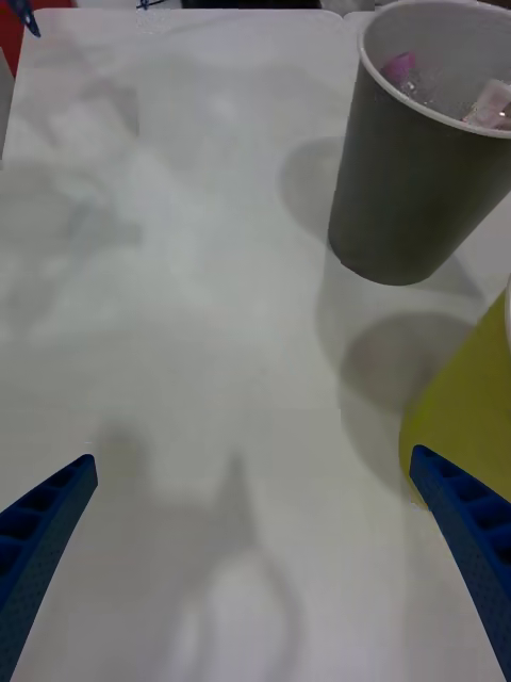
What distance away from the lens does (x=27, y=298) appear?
466 millimetres

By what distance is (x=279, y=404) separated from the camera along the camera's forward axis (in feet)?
1.419

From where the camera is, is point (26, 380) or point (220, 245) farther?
point (220, 245)

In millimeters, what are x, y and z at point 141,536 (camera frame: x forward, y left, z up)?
(366, 97, -169)

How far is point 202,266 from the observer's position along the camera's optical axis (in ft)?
1.663

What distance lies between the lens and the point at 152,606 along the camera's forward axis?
342mm

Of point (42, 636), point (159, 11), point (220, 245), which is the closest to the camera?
point (42, 636)

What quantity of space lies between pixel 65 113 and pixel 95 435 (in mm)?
500

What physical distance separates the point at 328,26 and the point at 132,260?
659mm

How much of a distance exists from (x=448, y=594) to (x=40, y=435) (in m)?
0.400

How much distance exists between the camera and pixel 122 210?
0.540 metres

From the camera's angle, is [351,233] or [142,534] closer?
[142,534]

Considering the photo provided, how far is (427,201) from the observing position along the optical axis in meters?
0.390

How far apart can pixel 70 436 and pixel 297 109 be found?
58.9 centimetres

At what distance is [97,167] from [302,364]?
0.394m

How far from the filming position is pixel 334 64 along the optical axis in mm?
734

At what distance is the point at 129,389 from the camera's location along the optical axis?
428 millimetres

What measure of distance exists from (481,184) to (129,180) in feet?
1.405

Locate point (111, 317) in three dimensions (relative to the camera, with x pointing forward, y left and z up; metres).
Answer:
(0.465, 0.155, 0.030)

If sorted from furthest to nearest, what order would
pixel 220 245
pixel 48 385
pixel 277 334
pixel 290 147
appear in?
1. pixel 290 147
2. pixel 220 245
3. pixel 277 334
4. pixel 48 385

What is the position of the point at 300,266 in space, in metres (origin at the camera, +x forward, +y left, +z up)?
(0.517, -0.061, 0.095)

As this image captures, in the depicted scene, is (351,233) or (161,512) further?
(351,233)

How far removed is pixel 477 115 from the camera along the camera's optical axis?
0.390m
